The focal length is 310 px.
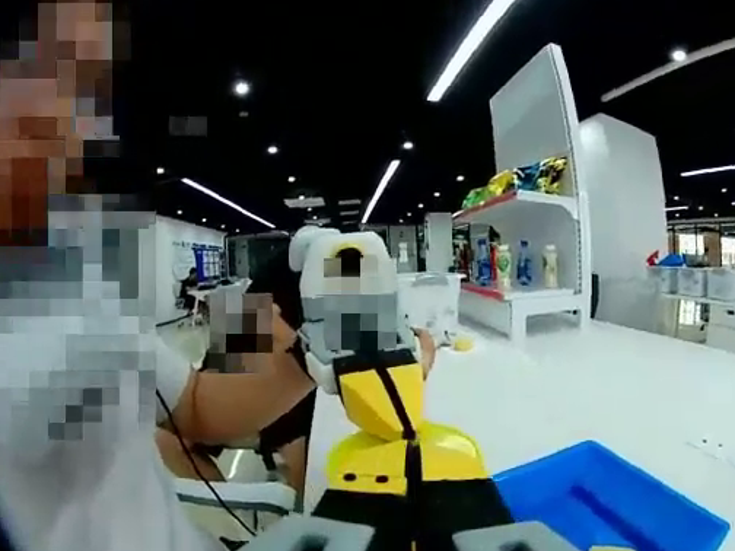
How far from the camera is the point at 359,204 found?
576.3cm

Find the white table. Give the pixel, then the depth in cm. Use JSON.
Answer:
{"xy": [595, 384], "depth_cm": 52.1}

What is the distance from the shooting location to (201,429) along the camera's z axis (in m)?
0.343

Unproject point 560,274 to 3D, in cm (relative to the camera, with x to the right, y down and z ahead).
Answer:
(78.1, -1.4, 107.6)

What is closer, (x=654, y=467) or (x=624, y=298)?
(x=654, y=467)

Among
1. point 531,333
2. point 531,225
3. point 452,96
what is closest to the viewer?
point 531,333

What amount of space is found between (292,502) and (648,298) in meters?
2.205

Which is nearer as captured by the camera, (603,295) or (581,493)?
(581,493)

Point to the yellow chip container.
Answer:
(393, 435)

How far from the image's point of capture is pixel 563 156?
101.6cm

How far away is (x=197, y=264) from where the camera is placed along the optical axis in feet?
20.115

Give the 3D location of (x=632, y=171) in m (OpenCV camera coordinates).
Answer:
(2.460, -1.095, 2.011)

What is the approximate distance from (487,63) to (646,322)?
2.522m

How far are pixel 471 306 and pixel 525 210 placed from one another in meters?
0.489

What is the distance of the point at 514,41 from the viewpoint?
5.792ft

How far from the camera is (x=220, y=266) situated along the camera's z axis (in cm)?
638.1

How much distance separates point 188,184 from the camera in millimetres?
4731

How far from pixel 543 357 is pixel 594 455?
58.4 centimetres

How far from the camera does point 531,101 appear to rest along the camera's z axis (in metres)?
1.176
